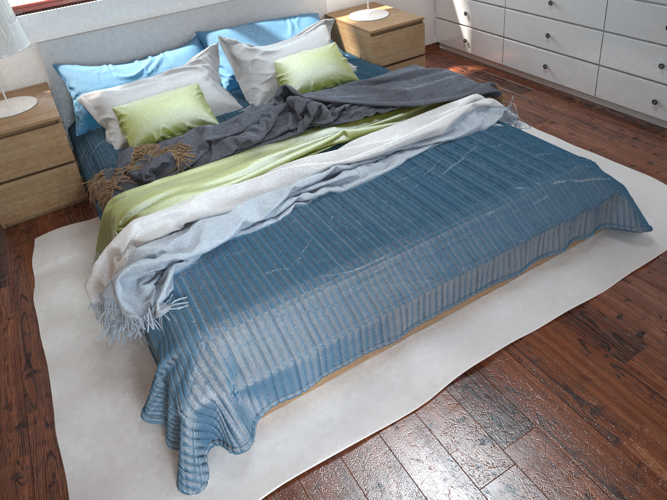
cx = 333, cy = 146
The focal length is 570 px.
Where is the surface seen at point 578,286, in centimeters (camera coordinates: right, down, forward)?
(93, 53, 217)

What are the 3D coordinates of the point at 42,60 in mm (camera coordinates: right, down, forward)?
(-1685, -498, 3285)

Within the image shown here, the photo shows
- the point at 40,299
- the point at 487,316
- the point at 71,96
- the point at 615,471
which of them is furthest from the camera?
the point at 71,96

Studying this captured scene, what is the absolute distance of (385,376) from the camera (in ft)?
6.22

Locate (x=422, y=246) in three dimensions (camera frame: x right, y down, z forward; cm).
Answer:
(32, 36, 204)

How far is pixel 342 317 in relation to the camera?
6.05 ft

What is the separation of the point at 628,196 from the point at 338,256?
1.27 metres

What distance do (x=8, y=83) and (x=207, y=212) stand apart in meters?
1.81

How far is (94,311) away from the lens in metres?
2.13

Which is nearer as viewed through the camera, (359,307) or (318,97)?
(359,307)

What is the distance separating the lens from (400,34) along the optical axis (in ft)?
12.2

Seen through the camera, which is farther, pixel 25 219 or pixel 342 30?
pixel 342 30

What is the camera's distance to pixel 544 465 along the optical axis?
1592mm

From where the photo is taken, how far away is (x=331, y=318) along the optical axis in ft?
6.02

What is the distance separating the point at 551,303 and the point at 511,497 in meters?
0.76

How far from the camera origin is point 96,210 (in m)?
3.00

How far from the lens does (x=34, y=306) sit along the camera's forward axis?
2.38 m

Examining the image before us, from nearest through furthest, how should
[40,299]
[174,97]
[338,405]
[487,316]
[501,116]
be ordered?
[338,405]
[487,316]
[40,299]
[501,116]
[174,97]

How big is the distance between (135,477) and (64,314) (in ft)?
2.87

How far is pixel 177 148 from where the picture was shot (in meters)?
2.66

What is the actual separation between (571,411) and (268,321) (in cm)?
96

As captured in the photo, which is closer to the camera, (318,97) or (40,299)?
(40,299)

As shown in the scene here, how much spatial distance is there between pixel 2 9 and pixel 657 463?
10.3 ft
